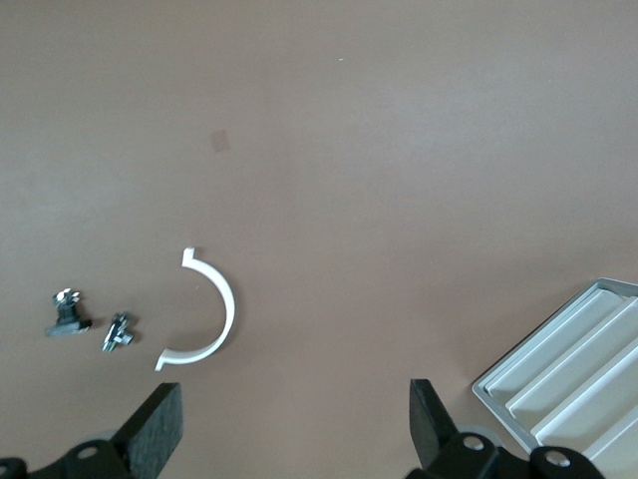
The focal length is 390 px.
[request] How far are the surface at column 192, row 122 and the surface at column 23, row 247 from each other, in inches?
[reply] roughly 12.5 inches
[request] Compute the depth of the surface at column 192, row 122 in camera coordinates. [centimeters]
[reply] roughly 56.6 centimeters
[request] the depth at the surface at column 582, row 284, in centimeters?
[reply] roughly 63.1 centimeters
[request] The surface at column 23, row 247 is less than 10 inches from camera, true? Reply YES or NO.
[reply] NO
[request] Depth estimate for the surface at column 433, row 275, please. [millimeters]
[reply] roughly 615 millimeters
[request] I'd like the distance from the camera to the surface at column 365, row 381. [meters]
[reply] roughly 0.631 meters
